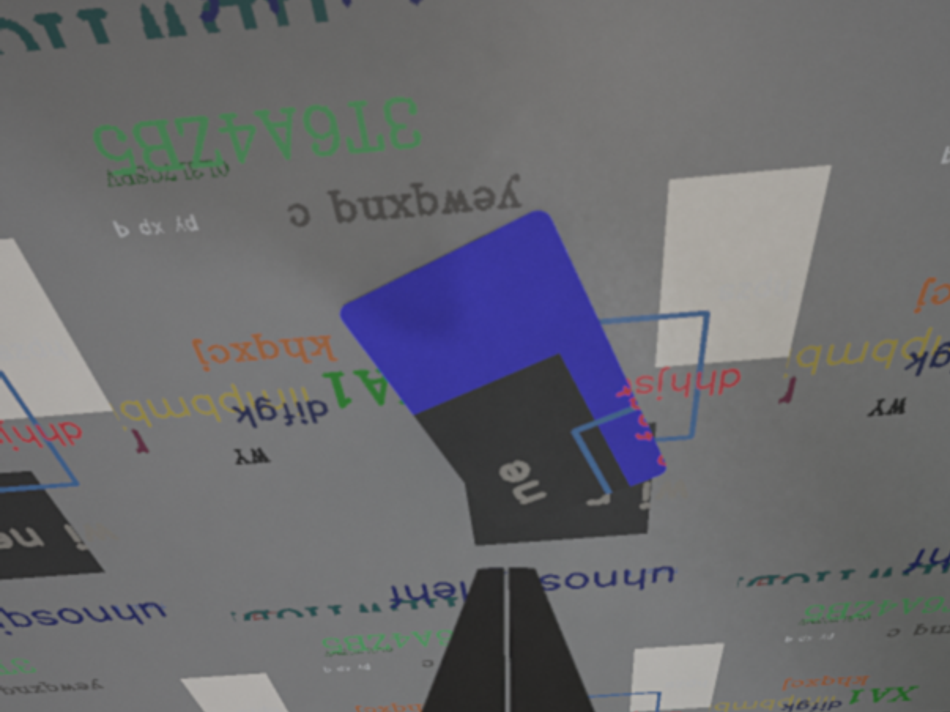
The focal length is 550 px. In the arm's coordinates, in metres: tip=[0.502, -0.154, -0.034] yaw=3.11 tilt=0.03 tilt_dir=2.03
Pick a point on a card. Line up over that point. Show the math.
Card: at (509, 372)
Going straight down, the gripper lands at: (502, 411)
Offset right in the image ≈ 0.002 m
Offset up in the image ≈ 0.012 m
Image right, in the arm's axes = (cos(yaw), sin(yaw)) = (cos(3.11), sin(3.11)) = (-1.000, 0.032)
Image up, in the arm's axes = (-sin(yaw), cos(yaw)) = (-0.032, -1.000)
Move = offset right × image right + offset up × image up = 0.002 × (-1.000, 0.032) + 0.012 × (-0.032, -1.000) = (-0.002, -0.012) m
Goal = tip + move = (0.502, -0.154) + (-0.002, -0.012) = (0.500, -0.166) m
Distance to move = √((-0.002)² + (-0.012)²) = 0.012 m
Lined up before moving (within 0.02 m)? 0.012 < 0.02, so yes
